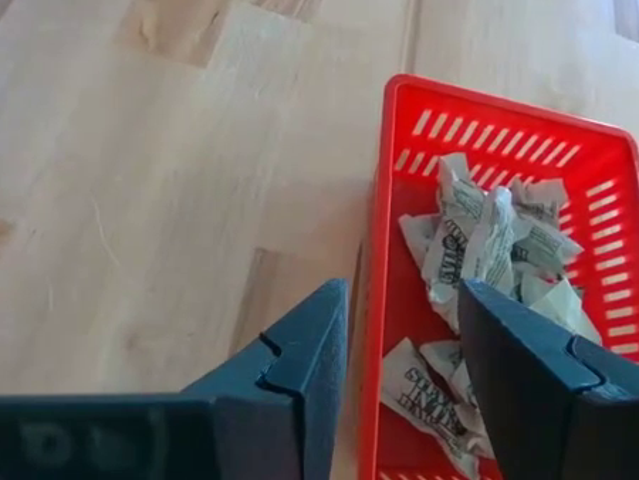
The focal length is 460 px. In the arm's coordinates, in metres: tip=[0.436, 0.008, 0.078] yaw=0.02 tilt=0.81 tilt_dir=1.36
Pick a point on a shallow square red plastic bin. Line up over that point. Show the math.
Shallow square red plastic bin: pixel (524, 142)
Where the gripper would land: (381, 328)
Error right in the image: about 0.069 m
Error up in the image: about 0.086 m
Image right, in the arm's axes = (cos(yaw), sin(yaw)) = (cos(0.02), sin(0.02)) = (1.000, 0.020)
Image up, in the arm's axes = (-sin(yaw), cos(yaw)) = (-0.020, 1.000)
Move = error right * image right + error up * image up = 0.069 * (1.000, 0.020) + 0.086 * (-0.020, 1.000) = (0.067, 0.087) m
Target = tip + move = (0.436, 0.008) + (0.067, 0.087) = (0.503, 0.095) m
Length of the move = sqrt(0.067^2 + 0.087^2) = 0.110 m
Lined up to begin with (within 0.02 m)? 0.110 >= 0.02, so no
